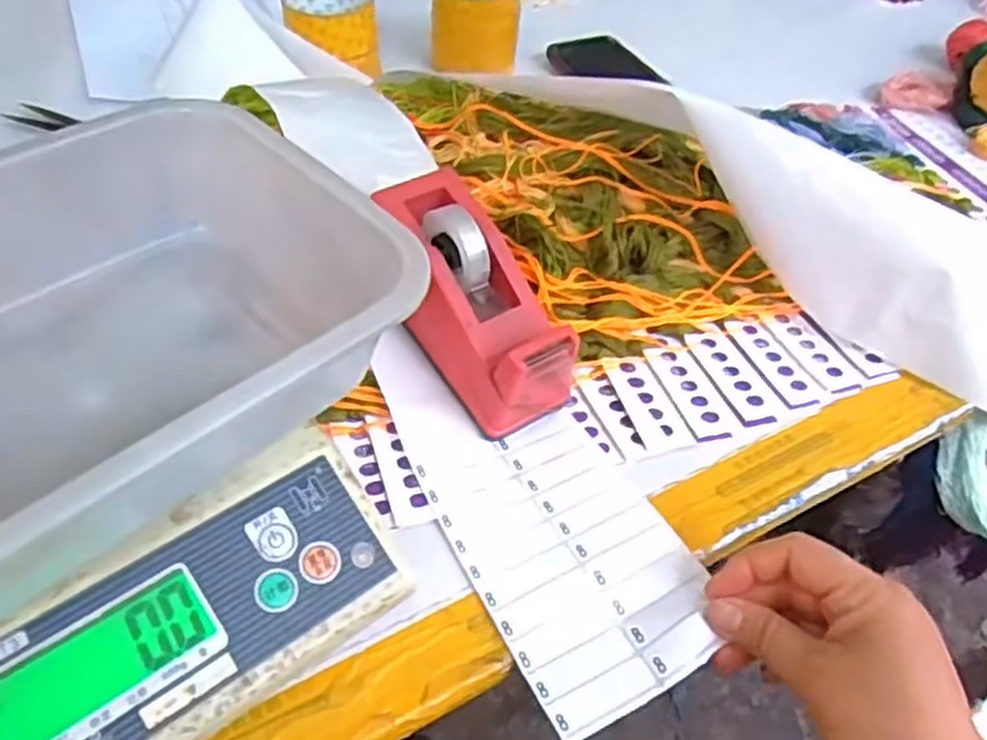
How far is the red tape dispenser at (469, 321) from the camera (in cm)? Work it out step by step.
Opposite edges: (386, 188), (549, 413)
Physical size: about 16.1 cm
Size in pixels = sqrt((549 - 386)^2 + (413 - 188)^2) = 278 px
Focal length: about 810 px
Depth = focal length * physical size / size in pixels = 810 * 16.1 / 278 = 46.9 cm
